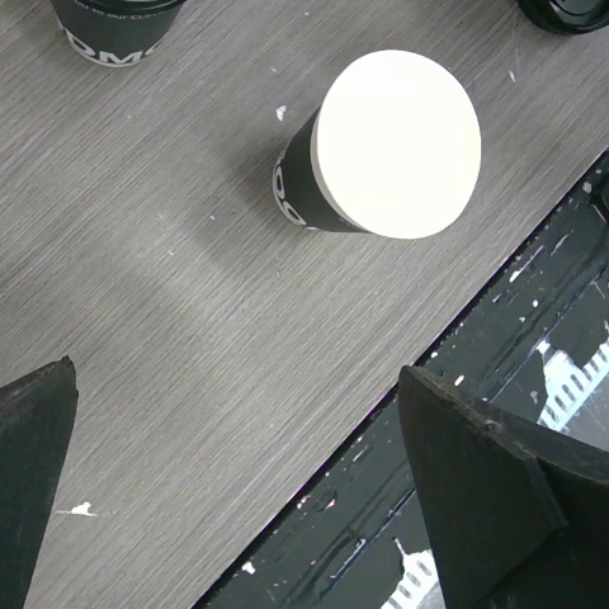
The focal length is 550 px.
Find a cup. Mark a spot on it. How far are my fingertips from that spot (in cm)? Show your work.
Where the fingertips would meet: pixel (235, 374), depth: about 14.9 cm
Cup: pixel (377, 168), depth: about 25.6 cm
Forward = object depth - fingertip depth = 25.6 - 14.9 = 10.7 cm
Right of the fingertips: about 6.5 cm
Down from the fingertips: about -8.3 cm
Distance = sqrt(forward^2 + right^2 + down^2) = sqrt(10.7^2 + 6.5^2 + (-8.3)^2) = 15.0 cm
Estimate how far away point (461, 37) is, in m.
0.389
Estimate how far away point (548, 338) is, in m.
0.418
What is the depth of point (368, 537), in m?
0.387
